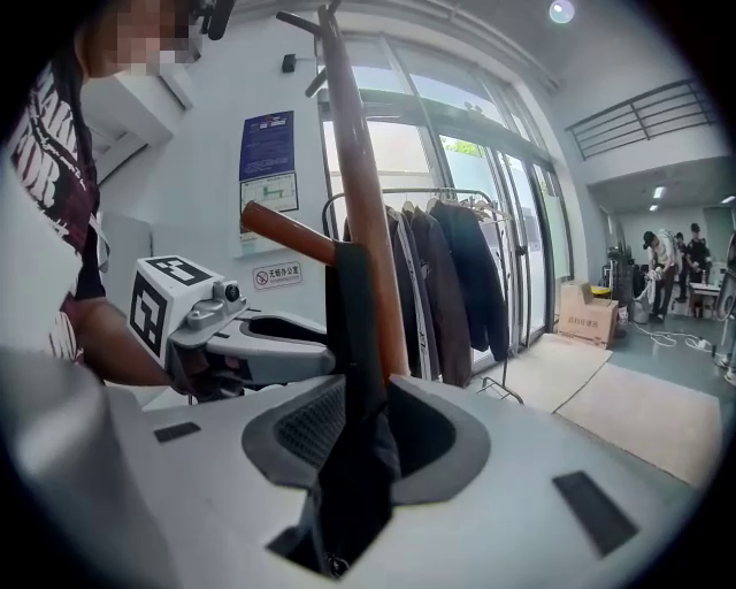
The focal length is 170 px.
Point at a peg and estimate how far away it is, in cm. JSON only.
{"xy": [288, 234], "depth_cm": 9.8}
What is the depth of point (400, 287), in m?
0.601
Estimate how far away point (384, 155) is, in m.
1.175
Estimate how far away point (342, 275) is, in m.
0.113
